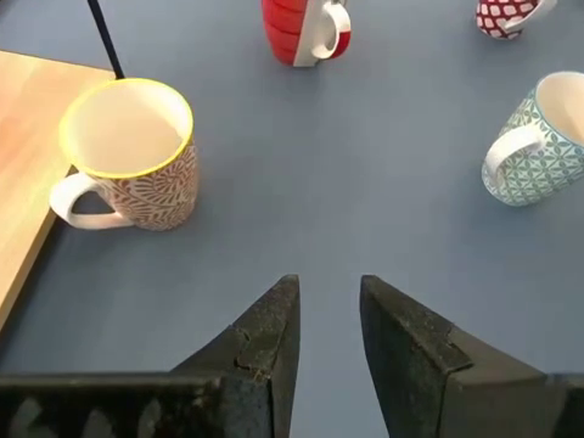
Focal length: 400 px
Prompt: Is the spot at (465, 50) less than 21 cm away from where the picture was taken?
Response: nope

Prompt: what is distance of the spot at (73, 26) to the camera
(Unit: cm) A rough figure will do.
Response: 45 cm

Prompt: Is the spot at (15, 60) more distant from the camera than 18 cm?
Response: yep

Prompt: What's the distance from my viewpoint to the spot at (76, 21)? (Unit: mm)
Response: 455 mm

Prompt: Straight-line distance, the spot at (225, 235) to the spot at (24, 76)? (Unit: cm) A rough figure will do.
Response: 23 cm

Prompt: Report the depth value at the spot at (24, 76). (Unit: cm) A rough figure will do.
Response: 36 cm

